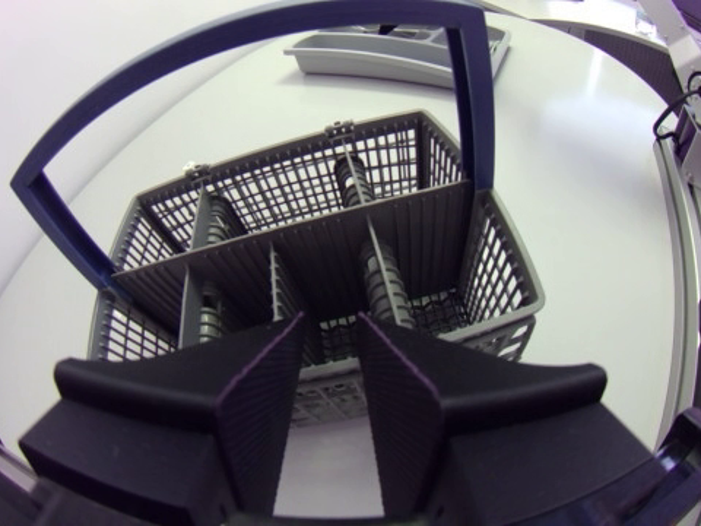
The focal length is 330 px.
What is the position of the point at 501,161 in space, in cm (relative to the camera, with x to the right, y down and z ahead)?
(16.7, -10.8, 32.4)

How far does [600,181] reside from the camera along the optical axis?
0.28 meters

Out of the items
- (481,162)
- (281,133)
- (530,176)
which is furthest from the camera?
(281,133)

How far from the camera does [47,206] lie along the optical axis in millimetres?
107

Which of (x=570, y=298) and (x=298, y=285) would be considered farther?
(x=570, y=298)

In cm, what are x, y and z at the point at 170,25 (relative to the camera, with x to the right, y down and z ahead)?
(-38.8, -51.1, 50.2)

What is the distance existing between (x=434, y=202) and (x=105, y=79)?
6.18 inches

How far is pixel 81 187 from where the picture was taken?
1.609 ft

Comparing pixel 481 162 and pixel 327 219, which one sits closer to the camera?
pixel 481 162

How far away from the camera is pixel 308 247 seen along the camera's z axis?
17.4 cm

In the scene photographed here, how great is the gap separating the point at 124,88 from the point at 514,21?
91.4cm

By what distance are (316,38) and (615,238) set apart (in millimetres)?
586

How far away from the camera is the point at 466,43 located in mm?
92

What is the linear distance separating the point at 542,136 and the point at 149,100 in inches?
28.70

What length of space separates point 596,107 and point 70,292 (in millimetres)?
804

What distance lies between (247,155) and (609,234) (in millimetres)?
326

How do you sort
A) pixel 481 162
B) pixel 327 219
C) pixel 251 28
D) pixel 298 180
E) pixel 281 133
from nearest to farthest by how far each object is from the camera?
pixel 251 28, pixel 481 162, pixel 327 219, pixel 298 180, pixel 281 133

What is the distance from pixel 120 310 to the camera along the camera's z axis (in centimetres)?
16.6

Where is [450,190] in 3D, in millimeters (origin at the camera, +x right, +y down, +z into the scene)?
(51, -36, 158)

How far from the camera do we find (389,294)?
14.6 cm

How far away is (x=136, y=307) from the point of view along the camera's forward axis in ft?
0.58

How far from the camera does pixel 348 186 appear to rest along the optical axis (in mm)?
208

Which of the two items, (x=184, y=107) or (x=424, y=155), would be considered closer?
(x=424, y=155)
